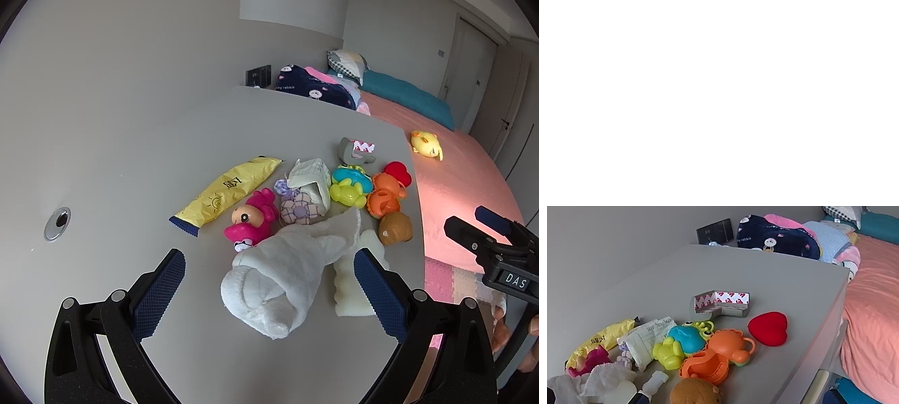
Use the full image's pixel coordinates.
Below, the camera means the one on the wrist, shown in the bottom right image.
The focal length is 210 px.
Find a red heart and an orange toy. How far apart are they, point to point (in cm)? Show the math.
Red heart: pixel (768, 328), depth ≈ 23.6 cm
Orange toy: pixel (720, 359), depth ≈ 21.0 cm
Gap across the image ≈ 6.1 cm
Depth gap = 23.6 - 21.0 = 2.6 cm
Total distance = sqrt(gap across the image^2 + depth gap^2) = sqrt(6.1^2 + 2.6^2) = 6.6 cm
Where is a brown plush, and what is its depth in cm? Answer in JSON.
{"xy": [698, 398], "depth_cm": 17.1}
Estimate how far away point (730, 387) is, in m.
0.208
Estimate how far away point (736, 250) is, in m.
0.510
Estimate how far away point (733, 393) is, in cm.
20.1
